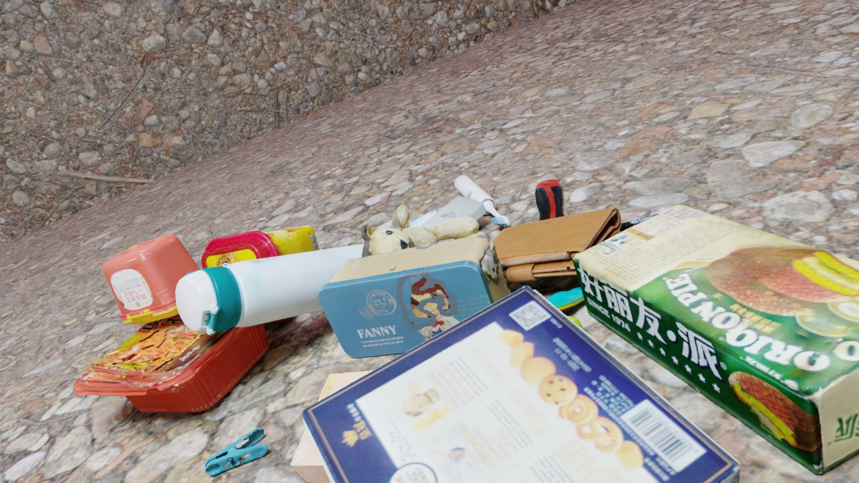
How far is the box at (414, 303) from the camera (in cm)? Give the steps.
Endpoints: (329, 323), (499, 262)
True size ≈ 17.2 cm
Size in pixels = √((499 - 329)² + (323 - 262)²) = 181 px
Focal length ≈ 620 px
Distance = focal length · true size / size in pixels = 620 · 17.2 / 181 = 58.9 cm
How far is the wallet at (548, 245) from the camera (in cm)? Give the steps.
Endpoints: (496, 252), (620, 229)
True size ≈ 12.5 cm
Size in pixels = √((620 - 496)² + (252 - 229)²) = 126 px
Distance = focal length · true size / size in pixels = 620 · 12.5 / 126 = 61.5 cm
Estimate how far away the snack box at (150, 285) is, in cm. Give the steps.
Endpoints: (114, 298), (198, 267)
True size ≈ 9.9 cm
Size in pixels = √((198 - 114)² + (298 - 267)²) = 90 px
Distance = focal length · true size / size in pixels = 620 · 9.9 / 90 = 68.2 cm
